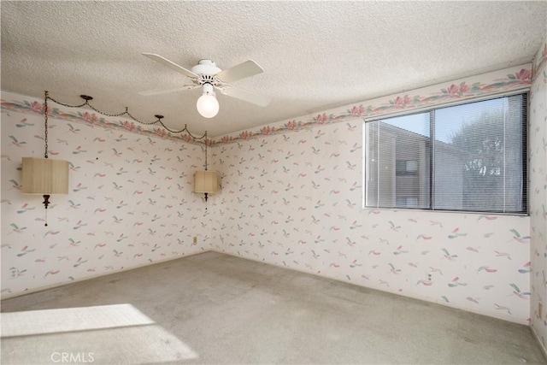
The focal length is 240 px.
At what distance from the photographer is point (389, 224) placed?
284 centimetres

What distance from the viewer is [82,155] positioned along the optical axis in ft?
10.8

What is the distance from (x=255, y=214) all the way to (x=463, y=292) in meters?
2.96

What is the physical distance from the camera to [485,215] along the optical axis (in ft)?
7.55

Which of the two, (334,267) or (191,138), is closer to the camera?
(334,267)

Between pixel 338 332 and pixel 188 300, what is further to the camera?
pixel 188 300

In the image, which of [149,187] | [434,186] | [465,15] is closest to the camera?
[465,15]

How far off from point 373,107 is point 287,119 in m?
1.32

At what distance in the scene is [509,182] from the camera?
2270mm

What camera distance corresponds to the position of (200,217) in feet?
15.8

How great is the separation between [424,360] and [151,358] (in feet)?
6.54

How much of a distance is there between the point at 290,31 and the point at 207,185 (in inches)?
131

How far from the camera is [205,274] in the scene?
11.4 feet

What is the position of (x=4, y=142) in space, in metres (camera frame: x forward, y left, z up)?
(2.72, 3.09, 0.46)

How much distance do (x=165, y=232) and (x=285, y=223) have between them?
216 centimetres

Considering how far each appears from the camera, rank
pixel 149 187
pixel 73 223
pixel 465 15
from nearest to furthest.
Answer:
pixel 465 15
pixel 73 223
pixel 149 187

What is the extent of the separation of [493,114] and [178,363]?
3.55 metres

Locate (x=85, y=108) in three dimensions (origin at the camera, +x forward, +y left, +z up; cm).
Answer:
(329, 261, 103)

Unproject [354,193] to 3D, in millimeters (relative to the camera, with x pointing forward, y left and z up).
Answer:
(3111, -1063, -146)

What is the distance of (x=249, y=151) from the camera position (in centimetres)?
438

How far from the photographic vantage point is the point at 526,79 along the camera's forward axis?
84.6 inches

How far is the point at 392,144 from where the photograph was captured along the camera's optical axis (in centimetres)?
295

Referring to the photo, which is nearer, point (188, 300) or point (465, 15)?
point (465, 15)
